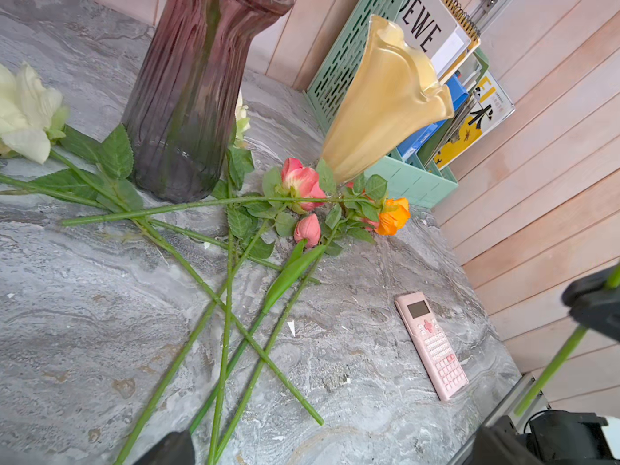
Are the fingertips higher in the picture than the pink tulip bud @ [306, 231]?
no
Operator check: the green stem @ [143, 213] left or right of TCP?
left
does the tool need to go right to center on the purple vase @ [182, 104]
no
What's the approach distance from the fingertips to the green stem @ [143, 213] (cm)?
22.0 centimetres
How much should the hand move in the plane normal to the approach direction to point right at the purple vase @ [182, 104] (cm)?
13.0 centimetres left, then 9.2 centimetres up
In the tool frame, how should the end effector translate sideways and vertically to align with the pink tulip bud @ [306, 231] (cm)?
3.5 centimetres left, then 5.1 centimetres down
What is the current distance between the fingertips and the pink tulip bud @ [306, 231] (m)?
0.324 metres
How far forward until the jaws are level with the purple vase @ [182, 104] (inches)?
9.0 inches
